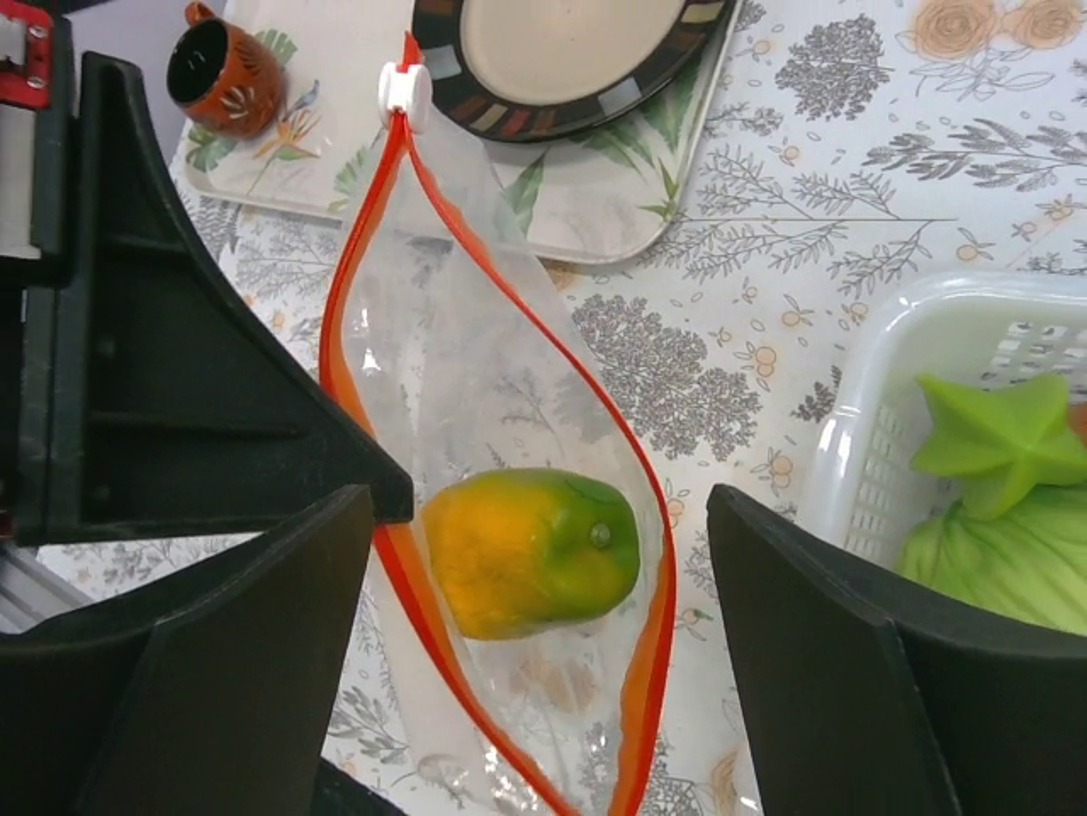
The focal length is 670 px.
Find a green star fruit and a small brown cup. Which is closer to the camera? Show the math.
Green star fruit: at (994, 442), depth ≈ 20.9 cm
Small brown cup: at (230, 72), depth ≈ 49.5 cm
Comparison: 20.9 < 49.5
Answer: green star fruit
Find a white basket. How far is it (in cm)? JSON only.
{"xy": [851, 434], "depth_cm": 24.3}
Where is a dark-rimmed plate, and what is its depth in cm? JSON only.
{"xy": [569, 43], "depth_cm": 42.6}
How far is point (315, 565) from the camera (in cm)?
11.2
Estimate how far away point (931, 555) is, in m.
0.250
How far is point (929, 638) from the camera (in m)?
0.067
